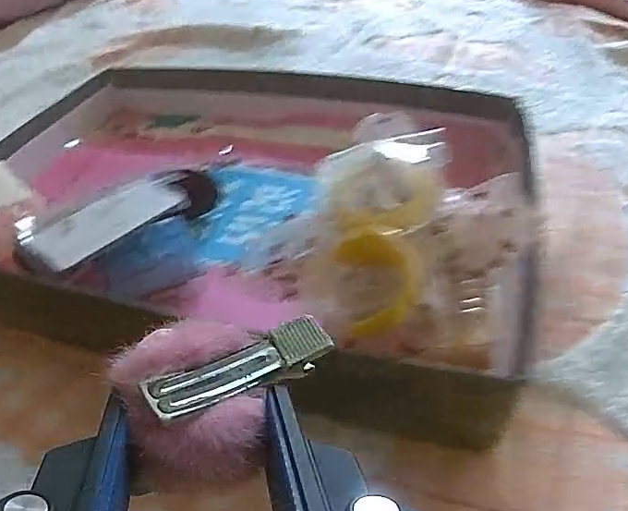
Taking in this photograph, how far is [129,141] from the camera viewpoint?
37.0 centimetres

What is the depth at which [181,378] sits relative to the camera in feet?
0.353

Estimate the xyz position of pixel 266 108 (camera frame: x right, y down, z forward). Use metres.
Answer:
(-0.030, -0.100, 0.378)

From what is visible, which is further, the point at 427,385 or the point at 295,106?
the point at 295,106

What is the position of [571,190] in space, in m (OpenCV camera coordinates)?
(0.158, -0.038, 0.318)

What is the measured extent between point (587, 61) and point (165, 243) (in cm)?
45.1

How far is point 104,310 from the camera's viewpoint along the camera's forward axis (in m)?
0.198

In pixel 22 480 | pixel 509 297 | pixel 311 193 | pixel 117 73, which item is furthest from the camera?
pixel 117 73

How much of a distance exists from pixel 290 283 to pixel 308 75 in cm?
19.7

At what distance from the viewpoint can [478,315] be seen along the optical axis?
0.632 feet

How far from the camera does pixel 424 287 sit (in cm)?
17.8

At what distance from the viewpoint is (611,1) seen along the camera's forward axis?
1.944ft

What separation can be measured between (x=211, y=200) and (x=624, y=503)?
0.768 feet

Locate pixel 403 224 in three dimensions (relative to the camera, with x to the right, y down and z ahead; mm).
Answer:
(30, -10, 190)

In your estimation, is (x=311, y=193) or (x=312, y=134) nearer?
(x=311, y=193)

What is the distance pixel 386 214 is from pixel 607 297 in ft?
0.437

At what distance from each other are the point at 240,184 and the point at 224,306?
0.317 feet

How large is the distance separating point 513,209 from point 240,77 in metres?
0.239

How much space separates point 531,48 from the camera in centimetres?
49.8

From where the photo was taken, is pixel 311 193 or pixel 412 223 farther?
pixel 311 193

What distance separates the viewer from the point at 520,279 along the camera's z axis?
224 mm

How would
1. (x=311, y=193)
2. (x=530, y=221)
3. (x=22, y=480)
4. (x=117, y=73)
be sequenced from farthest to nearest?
(x=117, y=73) > (x=311, y=193) > (x=530, y=221) > (x=22, y=480)

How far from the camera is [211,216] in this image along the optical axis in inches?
11.48
